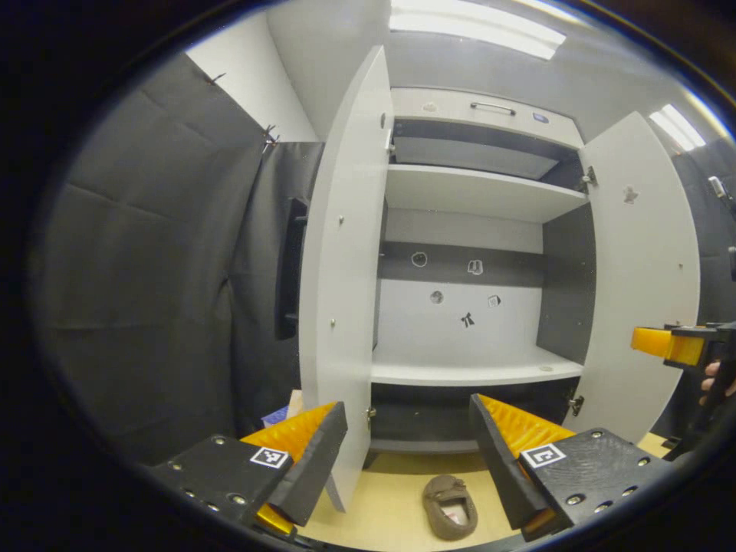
Compute the norm of the vector from the shoe cabinet at [478, 192] to the surface at [425, 311]. (in millimetres) Return JSON. Answer: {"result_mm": 391}
Which is the closer of the two, the surface at [463, 212] or the shoe cabinet at [478, 192]? Return JSON. Answer: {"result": "shoe cabinet at [478, 192]"}
I want the one farther from the camera, the surface at [199, 280] or the surface at [457, 416]. Return JSON. Answer: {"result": "surface at [199, 280]"}
Depth estimate for the surface at [418, 438], please. (in millimetres) Return JSON. Answer: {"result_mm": 440}
For the log: distance between the surface at [463, 212] and the surface at [199, 280]? (in millimetres) Return JSON. Answer: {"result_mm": 1013}
